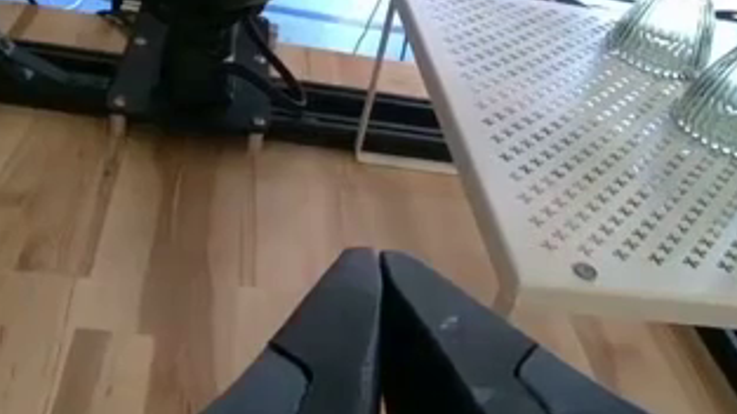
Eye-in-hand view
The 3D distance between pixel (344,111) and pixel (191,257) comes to 21.6 cm.
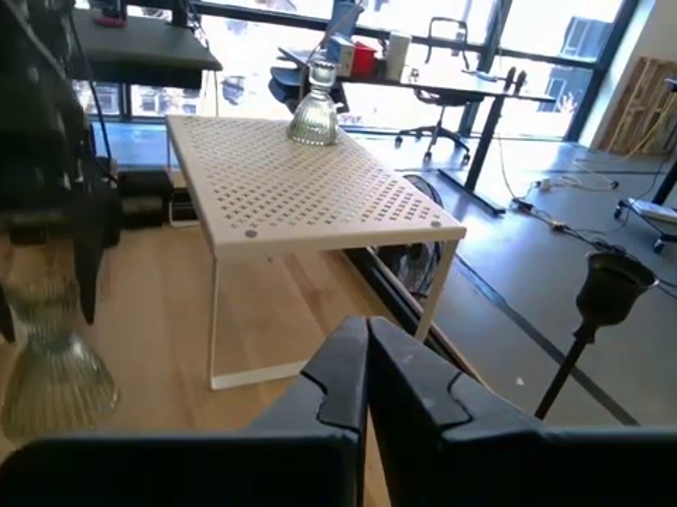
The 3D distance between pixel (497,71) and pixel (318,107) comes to 412.3 cm.
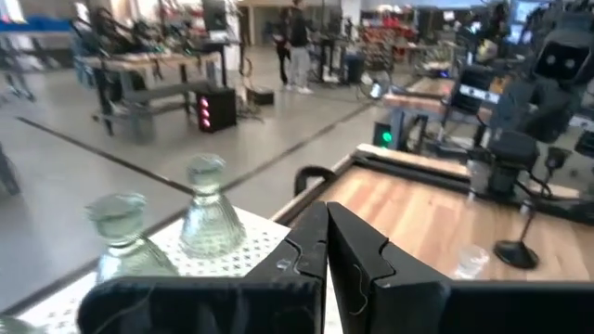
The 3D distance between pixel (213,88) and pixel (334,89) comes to 306.0 cm.
